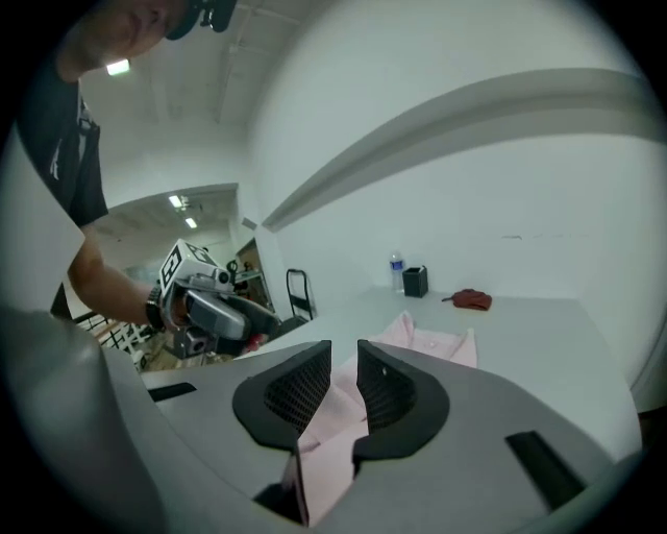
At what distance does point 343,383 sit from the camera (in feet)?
0.94

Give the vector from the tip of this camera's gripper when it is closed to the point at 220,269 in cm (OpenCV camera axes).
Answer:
(-17.3, -4.6, 10.0)

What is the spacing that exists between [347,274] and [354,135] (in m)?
0.83

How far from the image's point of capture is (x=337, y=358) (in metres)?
0.41

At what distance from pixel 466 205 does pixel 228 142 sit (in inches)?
109.80

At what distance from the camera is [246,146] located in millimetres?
1785

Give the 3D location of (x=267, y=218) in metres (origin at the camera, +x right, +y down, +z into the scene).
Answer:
(-0.823, -0.531, 1.679)

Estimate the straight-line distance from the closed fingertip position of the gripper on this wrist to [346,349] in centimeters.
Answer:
39.6

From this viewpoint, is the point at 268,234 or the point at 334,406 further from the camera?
the point at 268,234

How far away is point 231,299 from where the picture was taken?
202mm

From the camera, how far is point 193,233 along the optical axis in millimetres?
4022

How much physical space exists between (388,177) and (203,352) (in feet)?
2.84

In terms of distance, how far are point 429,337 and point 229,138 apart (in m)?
2.99

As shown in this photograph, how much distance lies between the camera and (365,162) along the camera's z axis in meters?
0.75

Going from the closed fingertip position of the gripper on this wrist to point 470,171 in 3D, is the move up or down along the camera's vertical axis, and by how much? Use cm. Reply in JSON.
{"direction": "up", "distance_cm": 39.5}

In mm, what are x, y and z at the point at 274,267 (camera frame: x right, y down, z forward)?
(-872, 38, 2043)

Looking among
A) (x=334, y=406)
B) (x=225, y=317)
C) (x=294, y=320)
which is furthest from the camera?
(x=294, y=320)

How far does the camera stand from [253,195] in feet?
6.22

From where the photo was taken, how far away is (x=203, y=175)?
1499 mm

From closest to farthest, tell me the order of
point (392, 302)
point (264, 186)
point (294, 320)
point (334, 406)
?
point (334, 406), point (392, 302), point (264, 186), point (294, 320)

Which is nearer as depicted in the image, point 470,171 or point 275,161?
point 470,171

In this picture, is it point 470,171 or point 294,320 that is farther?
point 294,320

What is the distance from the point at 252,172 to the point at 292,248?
1.27m

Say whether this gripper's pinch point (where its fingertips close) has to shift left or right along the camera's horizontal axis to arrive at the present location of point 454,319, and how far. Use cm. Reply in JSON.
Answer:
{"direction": "right", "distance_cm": 38.9}

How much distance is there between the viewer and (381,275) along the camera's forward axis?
0.88 meters

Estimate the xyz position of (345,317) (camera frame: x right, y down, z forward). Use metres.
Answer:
(0.027, 0.221, 0.637)

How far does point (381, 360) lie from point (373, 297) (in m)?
0.71
